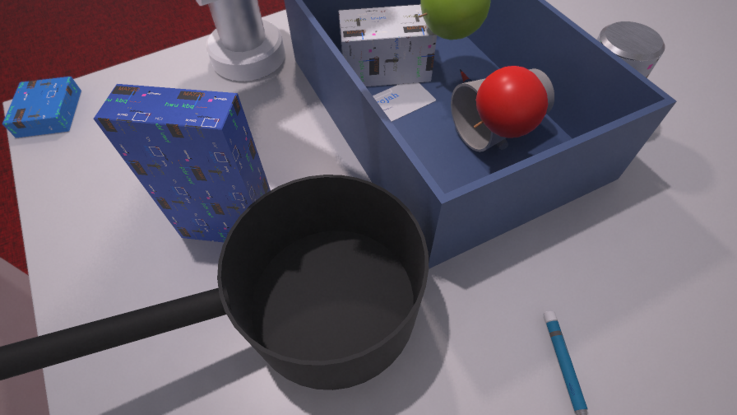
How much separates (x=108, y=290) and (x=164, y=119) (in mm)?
221

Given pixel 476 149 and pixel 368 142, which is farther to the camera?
pixel 476 149

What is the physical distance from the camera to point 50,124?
1.811ft

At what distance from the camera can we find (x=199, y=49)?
2.159 ft

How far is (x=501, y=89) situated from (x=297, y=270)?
0.872 feet

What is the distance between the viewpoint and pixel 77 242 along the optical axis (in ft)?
1.550

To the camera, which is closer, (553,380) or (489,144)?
(553,380)

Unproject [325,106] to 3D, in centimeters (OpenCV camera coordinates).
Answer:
(-5.8, -13.5, 58.0)

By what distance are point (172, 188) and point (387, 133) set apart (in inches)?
7.95

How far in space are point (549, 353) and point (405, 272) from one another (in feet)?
0.497

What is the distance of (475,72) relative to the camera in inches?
24.21

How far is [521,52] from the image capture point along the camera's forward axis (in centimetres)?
56.5

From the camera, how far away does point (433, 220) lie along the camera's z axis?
0.380 meters

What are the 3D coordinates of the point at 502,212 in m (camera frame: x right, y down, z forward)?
(0.131, 0.004, 0.423)

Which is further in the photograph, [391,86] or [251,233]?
[391,86]

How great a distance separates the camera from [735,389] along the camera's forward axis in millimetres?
380

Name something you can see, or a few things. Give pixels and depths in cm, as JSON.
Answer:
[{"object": "box", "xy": [43, 107], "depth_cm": 55.4}, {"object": "card", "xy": [403, 100], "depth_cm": 58.5}]

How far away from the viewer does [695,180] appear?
1.664 ft
